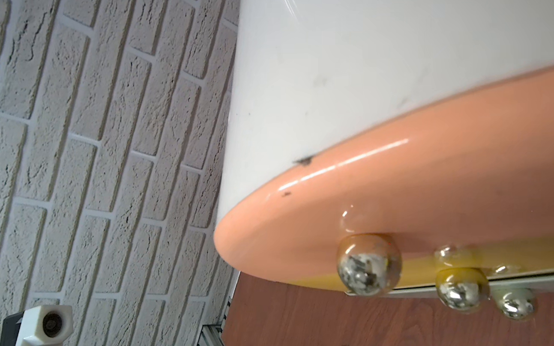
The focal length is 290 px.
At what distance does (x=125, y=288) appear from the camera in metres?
0.533

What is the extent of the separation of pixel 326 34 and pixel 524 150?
0.045 m

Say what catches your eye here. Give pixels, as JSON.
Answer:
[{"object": "peach knob", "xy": [369, 264]}]

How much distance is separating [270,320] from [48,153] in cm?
42.4

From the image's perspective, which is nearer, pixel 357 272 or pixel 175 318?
pixel 357 272

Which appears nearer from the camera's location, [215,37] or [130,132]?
[130,132]

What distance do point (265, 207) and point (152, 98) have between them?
1.684 ft

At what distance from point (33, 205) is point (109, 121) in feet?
0.548

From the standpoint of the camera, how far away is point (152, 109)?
0.527m

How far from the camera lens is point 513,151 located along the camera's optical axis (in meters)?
0.046

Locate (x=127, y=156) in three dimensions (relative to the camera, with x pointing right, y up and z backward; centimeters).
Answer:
(-26.1, 2.4, -51.3)

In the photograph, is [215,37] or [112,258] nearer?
[112,258]

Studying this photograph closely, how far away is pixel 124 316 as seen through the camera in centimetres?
53.7

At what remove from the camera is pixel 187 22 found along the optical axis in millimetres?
544

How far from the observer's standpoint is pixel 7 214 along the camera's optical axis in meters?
0.436

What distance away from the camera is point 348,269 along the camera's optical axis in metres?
0.084

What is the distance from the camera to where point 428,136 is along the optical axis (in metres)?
0.048

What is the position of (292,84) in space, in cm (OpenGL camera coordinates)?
(0.4, 2.1, -7.6)
